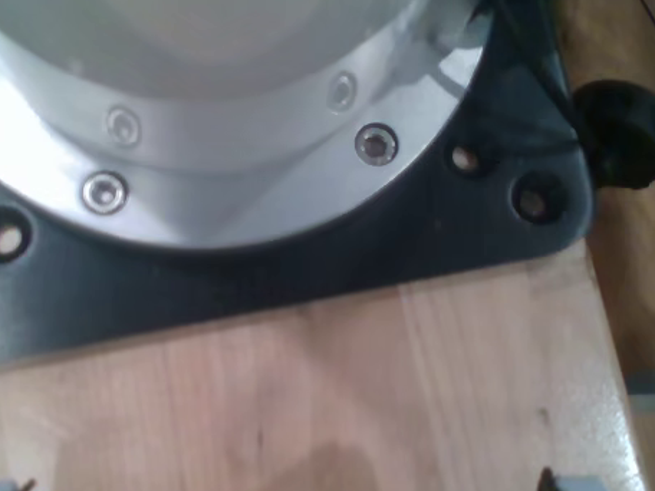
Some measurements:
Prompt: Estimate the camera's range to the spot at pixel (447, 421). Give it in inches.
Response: 7.2

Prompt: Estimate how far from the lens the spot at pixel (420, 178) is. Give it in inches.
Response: 7.4

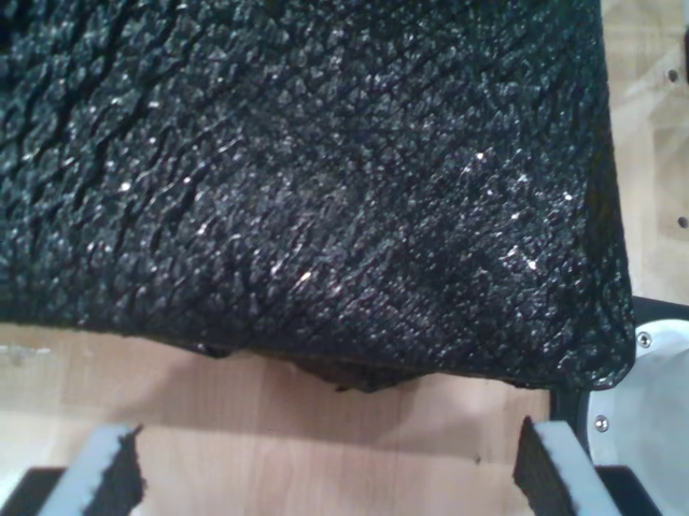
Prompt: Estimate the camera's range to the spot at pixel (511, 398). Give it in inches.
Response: 13.4

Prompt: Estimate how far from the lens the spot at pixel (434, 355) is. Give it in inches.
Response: 9.2

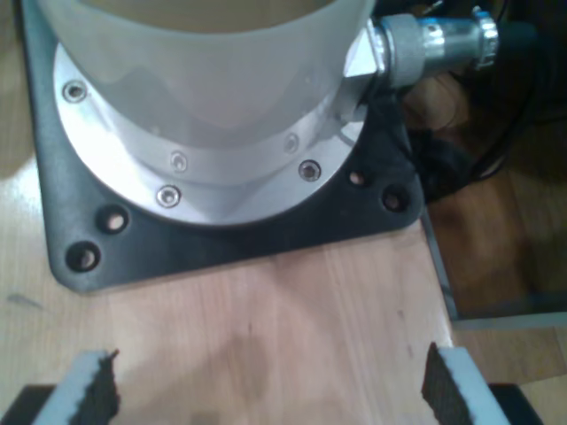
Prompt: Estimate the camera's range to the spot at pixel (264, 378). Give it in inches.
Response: 8.1

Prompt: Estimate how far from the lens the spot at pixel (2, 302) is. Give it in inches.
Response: 7.9

